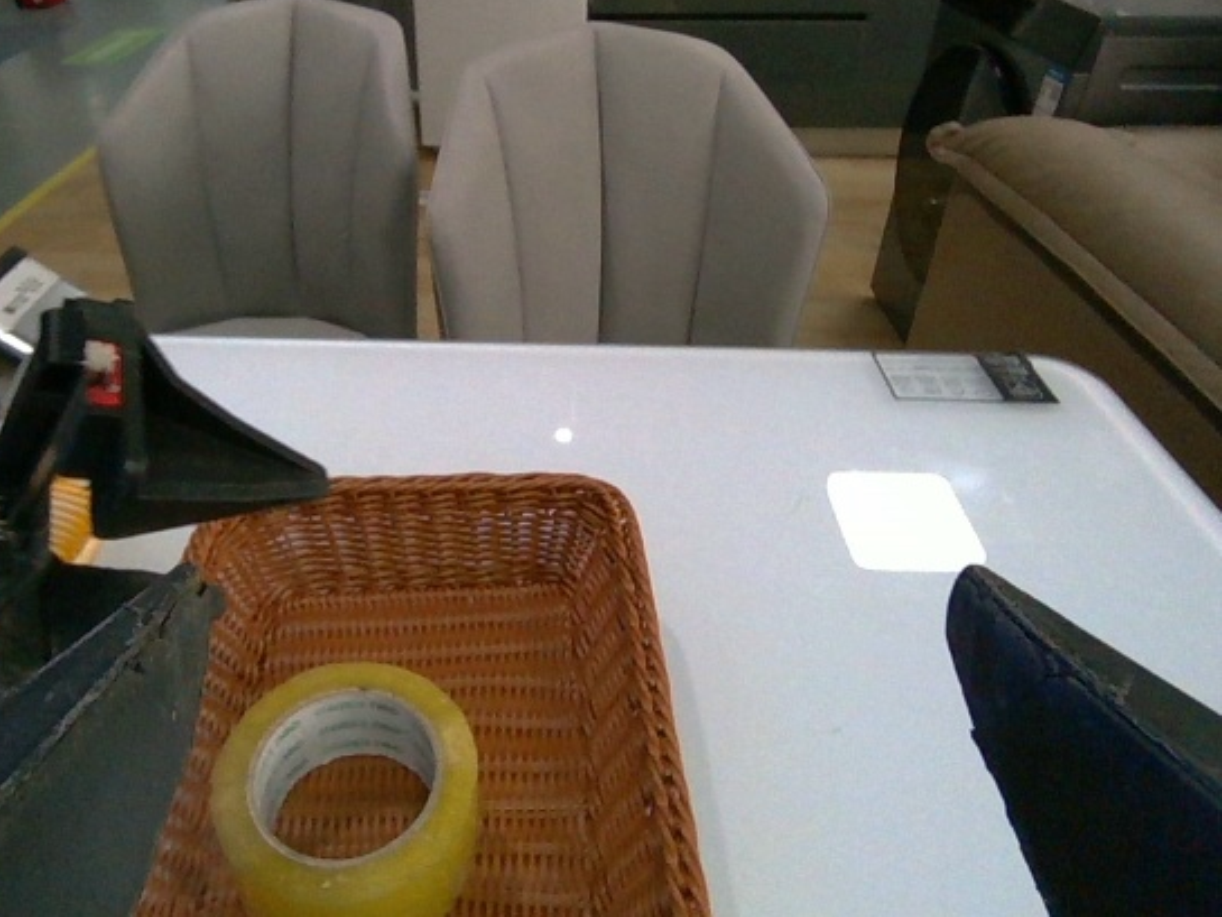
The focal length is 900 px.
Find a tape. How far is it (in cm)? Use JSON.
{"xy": [341, 709], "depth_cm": 40.9}
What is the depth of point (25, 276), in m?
0.282
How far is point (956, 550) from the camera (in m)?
0.604
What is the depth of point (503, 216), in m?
1.066
